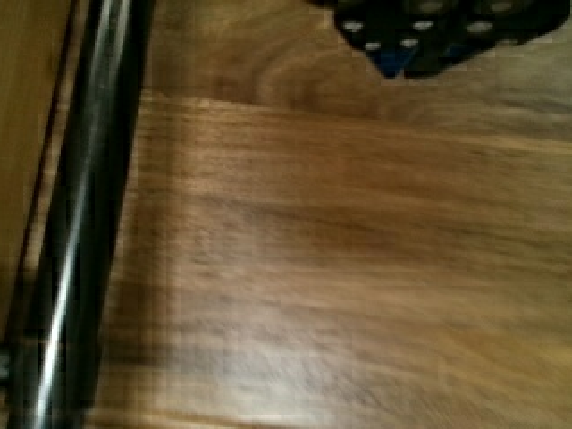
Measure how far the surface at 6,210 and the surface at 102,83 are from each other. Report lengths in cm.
7.6 cm

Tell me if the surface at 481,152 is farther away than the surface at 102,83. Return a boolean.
true

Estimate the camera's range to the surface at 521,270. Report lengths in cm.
23.4 cm

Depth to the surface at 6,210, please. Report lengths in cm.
22.3 cm

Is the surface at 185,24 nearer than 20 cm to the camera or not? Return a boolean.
false

